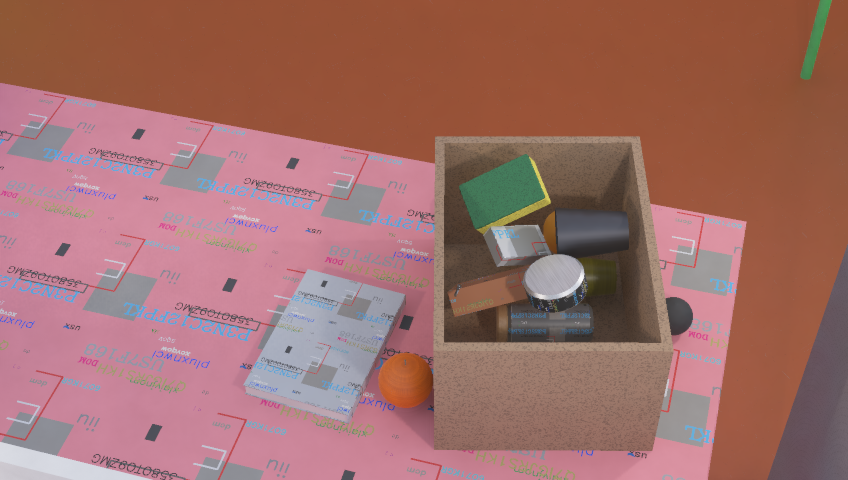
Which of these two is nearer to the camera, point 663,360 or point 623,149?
point 663,360

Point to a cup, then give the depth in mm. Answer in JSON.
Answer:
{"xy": [590, 232], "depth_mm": 1747}

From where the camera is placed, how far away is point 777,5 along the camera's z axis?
142.15 inches

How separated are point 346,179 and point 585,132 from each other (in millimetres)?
1275

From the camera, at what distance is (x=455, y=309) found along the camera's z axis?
180.3cm

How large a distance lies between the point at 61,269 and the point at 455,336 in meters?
0.632

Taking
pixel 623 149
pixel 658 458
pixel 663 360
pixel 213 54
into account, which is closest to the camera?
pixel 663 360

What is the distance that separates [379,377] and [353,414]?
6.7cm

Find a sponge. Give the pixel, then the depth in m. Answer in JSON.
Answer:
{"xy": [504, 194], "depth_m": 1.769}

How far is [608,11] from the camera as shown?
3599 millimetres

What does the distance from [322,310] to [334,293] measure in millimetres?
37

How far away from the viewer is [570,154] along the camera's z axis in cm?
185.4

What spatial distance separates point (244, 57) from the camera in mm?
3472

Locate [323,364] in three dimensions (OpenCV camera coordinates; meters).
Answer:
(-0.145, 0.179, 1.812)

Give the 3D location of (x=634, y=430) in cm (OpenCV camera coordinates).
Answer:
(28.4, 25.7, 169.5)

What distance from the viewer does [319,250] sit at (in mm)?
1996

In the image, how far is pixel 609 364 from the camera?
159.1 centimetres

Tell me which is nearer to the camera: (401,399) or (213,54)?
(401,399)

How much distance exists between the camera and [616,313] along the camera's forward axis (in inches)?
74.64
